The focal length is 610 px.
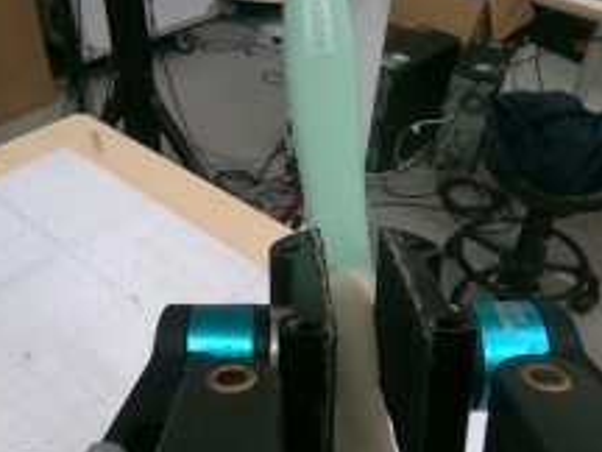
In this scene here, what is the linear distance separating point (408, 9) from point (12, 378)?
2460mm

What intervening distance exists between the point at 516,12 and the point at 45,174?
2.390 metres

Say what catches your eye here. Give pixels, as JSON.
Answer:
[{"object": "handle", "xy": [321, 104]}]

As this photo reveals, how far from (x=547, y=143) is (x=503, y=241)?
0.563m

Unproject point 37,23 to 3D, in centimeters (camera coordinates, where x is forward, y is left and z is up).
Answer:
(208.3, 90.2, 69.1)

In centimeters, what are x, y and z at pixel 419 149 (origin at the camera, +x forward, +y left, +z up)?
(206.2, -39.6, 25.5)

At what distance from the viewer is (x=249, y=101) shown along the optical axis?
7.814 feet

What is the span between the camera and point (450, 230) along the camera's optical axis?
5.946ft

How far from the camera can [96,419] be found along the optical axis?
1.710 ft

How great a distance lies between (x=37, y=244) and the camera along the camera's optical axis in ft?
2.309

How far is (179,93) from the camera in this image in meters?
2.414

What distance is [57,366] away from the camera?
56.5 centimetres

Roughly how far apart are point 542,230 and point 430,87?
77.7cm

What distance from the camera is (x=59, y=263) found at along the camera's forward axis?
680 mm

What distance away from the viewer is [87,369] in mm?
564

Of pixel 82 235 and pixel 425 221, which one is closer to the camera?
pixel 82 235

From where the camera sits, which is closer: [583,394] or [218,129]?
[583,394]

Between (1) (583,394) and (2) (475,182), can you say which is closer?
(1) (583,394)
